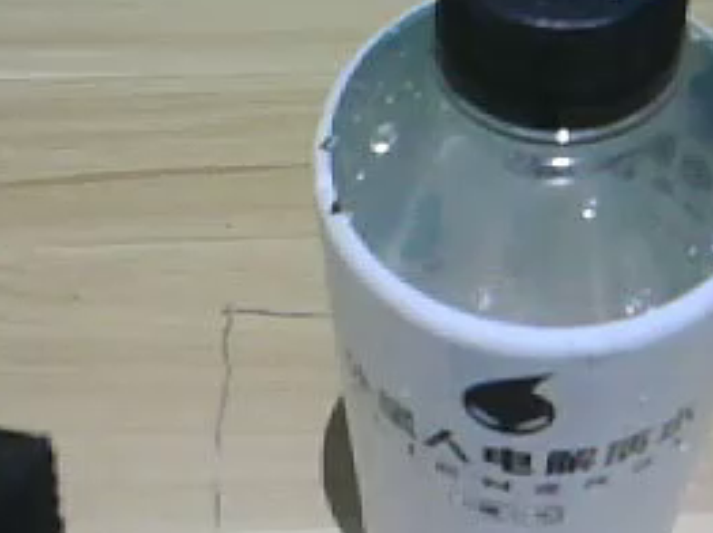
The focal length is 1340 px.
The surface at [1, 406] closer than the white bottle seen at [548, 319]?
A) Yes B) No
B
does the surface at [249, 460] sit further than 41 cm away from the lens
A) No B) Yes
A
